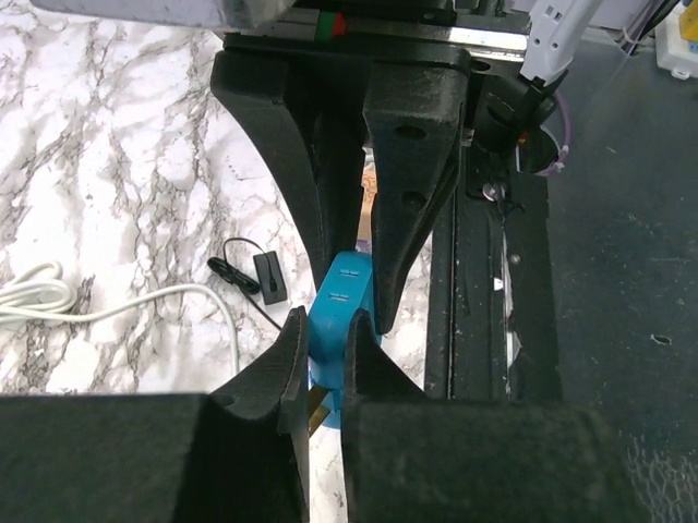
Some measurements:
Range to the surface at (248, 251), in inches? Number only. 19.7
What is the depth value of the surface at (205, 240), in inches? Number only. 19.7
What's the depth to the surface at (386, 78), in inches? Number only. 3.8
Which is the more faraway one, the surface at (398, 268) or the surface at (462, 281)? surface at (462, 281)
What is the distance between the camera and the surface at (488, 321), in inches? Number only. 19.7
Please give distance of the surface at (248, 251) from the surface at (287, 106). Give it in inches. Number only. 16.1
